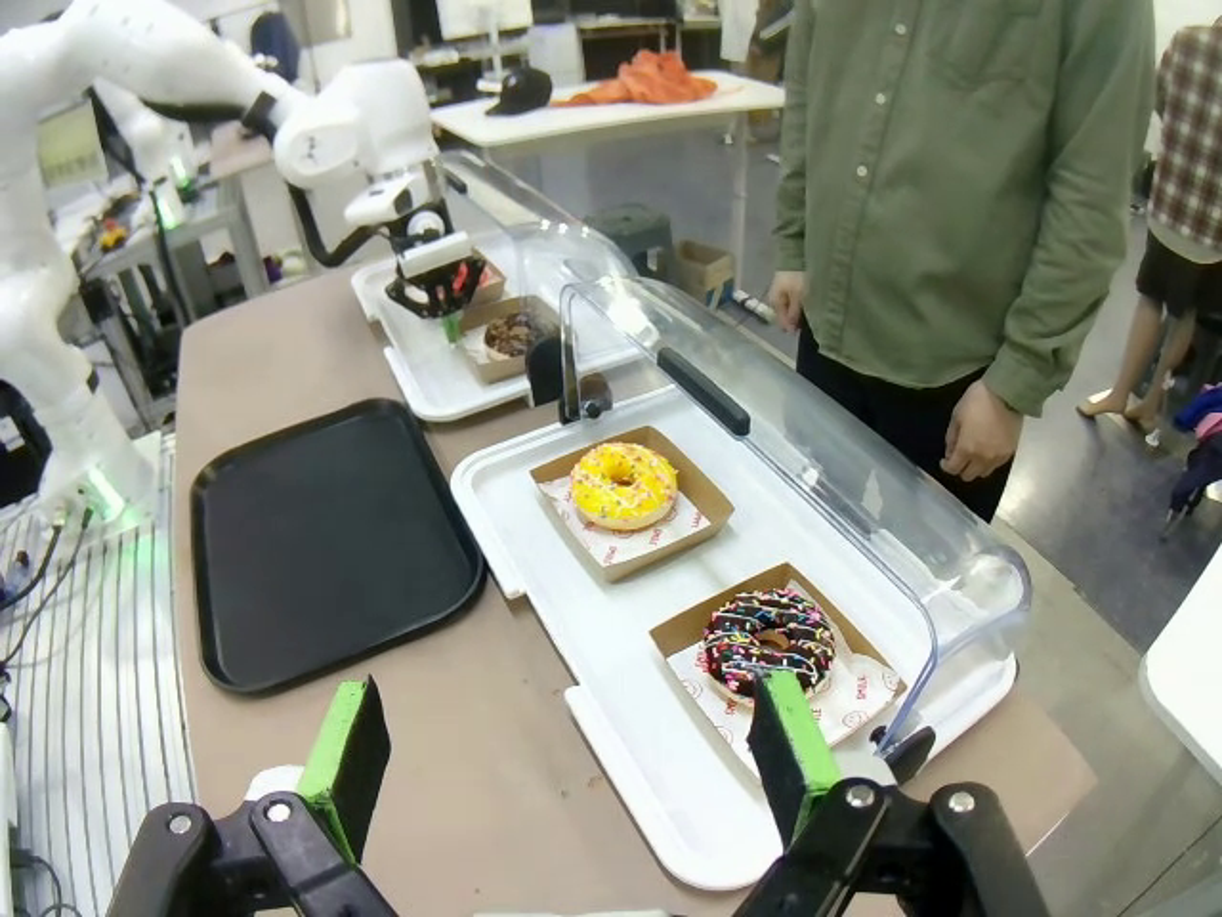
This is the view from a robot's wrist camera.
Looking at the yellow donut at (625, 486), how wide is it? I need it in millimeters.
90 mm
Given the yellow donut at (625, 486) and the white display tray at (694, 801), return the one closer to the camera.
the white display tray
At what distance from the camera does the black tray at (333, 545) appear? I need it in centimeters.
61.0 cm
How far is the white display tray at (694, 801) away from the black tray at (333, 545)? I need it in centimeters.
39.8 cm
